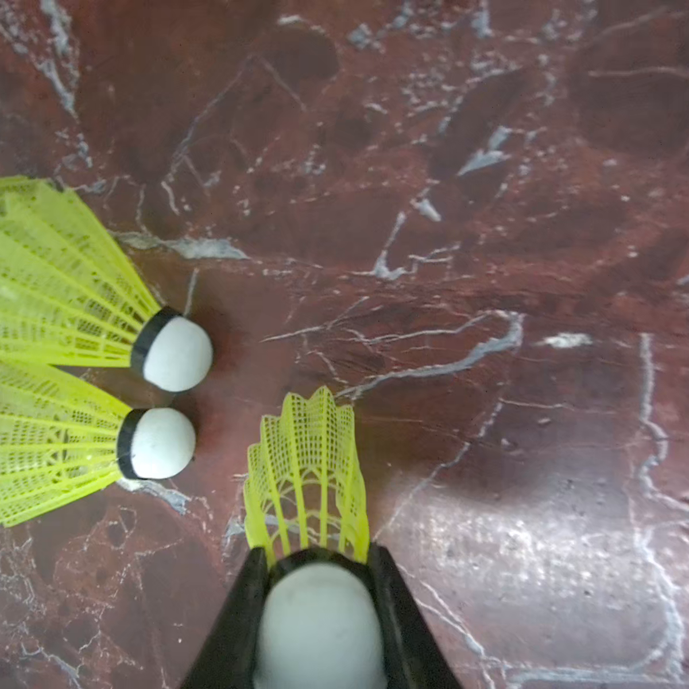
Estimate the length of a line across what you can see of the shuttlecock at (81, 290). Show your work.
True size ~ 5.2 cm
Edge pixels: (67, 364), (96, 218)
Size in the image = sqrt((96 - 67)**2 + (364 - 218)**2) = 149 px
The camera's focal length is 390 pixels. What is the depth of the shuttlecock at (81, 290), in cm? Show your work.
Depth = focal length * true size / size in the image = 390 * 5.2 / 149 = 13.6 cm
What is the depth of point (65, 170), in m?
0.177
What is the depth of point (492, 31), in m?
0.113
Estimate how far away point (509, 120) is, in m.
0.113
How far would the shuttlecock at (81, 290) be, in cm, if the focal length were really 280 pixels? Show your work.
Depth = focal length * true size / size in the image = 280 * 5.2 / 149 = 9.8 cm
